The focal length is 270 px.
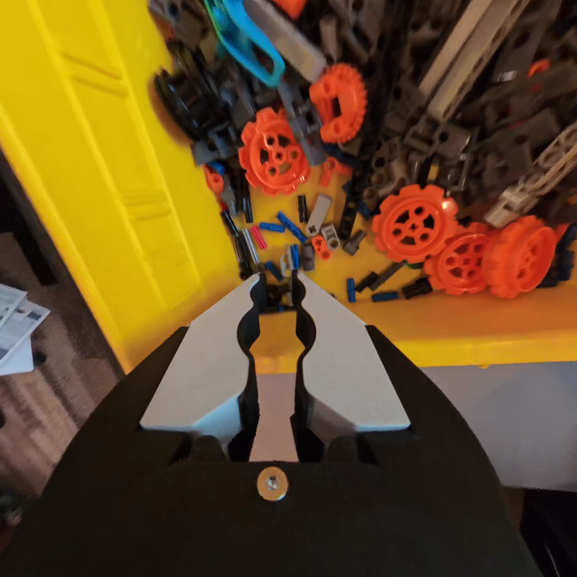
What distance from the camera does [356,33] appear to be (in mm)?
112

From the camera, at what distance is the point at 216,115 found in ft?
0.412

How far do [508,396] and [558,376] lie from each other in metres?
0.031

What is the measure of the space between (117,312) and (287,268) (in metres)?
0.103

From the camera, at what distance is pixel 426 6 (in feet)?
0.341

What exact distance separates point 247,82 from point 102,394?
173.2 centimetres

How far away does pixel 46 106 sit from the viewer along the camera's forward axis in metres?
0.082

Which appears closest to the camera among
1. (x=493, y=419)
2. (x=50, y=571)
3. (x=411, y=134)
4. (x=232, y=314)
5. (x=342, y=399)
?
(x=50, y=571)

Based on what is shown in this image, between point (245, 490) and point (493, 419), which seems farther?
point (493, 419)

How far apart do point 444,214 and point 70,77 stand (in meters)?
0.159

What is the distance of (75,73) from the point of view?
0.297 feet

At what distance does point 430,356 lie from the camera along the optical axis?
0.132m

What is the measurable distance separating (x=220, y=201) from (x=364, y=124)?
0.088 meters

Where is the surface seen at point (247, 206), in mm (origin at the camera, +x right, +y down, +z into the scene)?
(-26, -49, 163)

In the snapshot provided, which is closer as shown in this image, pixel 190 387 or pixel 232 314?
pixel 190 387

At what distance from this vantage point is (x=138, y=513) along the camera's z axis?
0.044m

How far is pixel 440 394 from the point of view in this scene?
0.071 m

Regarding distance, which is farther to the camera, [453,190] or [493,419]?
[493,419]

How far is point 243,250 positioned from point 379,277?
8.8 centimetres

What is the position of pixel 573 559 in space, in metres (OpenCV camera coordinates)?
(0.262, 0.251, 0.243)

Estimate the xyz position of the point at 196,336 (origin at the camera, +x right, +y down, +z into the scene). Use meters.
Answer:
(-0.032, 0.017, 0.089)

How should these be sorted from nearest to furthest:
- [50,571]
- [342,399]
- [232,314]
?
[50,571] → [342,399] → [232,314]

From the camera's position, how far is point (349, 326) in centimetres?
9.5
